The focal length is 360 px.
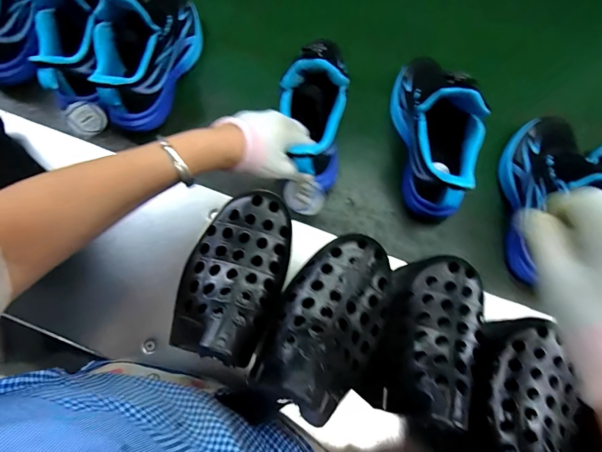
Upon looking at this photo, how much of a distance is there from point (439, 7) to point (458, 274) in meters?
0.715

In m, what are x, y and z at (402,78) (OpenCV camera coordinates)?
(0.145, -0.212, 0.510)

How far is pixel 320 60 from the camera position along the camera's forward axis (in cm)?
38.6

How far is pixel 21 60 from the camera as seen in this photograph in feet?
1.675

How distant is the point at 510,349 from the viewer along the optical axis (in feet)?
1.022

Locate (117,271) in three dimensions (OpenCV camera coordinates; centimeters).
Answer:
(-24.3, 6.1, 47.1)

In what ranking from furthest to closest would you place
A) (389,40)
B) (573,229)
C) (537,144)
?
(389,40)
(537,144)
(573,229)

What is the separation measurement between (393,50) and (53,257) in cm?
84.1

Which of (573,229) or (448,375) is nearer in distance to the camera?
(573,229)

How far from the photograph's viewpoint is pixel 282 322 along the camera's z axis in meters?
0.260

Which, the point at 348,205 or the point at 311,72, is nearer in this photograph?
the point at 311,72

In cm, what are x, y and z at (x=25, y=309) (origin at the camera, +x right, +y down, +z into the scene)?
(-33.8, 10.2, 43.7)

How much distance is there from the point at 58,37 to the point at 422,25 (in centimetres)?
72.0

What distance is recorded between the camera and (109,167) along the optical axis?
30.4 centimetres

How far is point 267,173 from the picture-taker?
0.388 m

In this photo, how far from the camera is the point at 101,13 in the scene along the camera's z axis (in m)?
0.433

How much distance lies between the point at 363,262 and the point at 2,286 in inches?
10.61

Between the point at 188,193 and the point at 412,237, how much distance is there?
0.305 m

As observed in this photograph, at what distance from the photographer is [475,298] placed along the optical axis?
12.89 inches

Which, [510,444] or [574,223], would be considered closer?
[574,223]

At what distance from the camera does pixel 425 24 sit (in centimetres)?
81.1

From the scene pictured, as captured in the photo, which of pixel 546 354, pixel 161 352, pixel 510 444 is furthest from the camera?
pixel 161 352

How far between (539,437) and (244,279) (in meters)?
0.258
